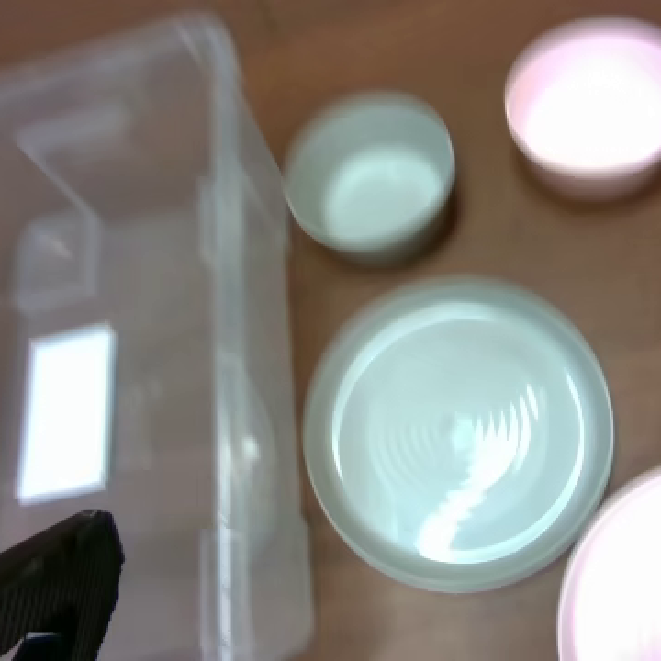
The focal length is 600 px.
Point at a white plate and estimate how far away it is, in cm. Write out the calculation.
Location: (458, 412)
Endpoints: (459, 280), (459, 590)
Span in pixels = 590 − 280 = 310 px
True span ≈ 19.8 cm
Depth = focal length × true span ÷ span in pixels = 600 × 19.8 ÷ 310 = 38.3 cm
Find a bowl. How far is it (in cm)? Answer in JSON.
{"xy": [601, 85], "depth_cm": 42.9}
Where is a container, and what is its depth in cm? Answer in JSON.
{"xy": [50, 303], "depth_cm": 48.8}
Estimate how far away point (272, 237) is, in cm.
42.1
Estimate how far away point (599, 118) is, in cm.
43.1
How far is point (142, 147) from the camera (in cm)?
44.1
